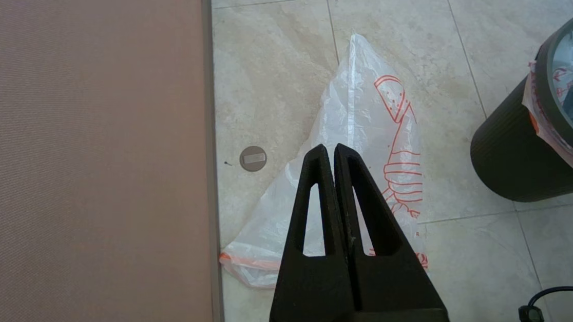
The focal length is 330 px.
Along the viewing direction, how far away is the spot at pixel (x=448, y=14)? -> 870 millimeters.
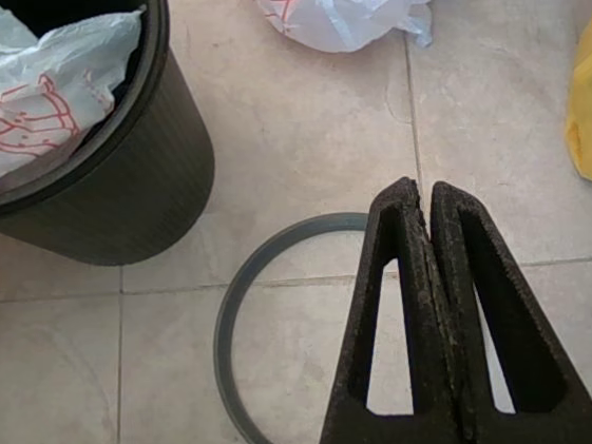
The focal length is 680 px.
Along the viewing direction, how far away is the spot at pixel (x=91, y=105)? -> 570 millimeters.
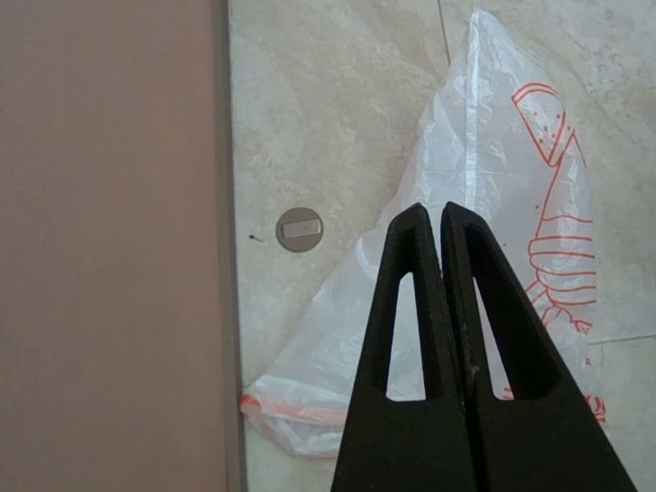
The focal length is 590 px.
Along the viewing direction, how far away is the spot at pixel (x=170, y=13)? -> 595 millimeters.
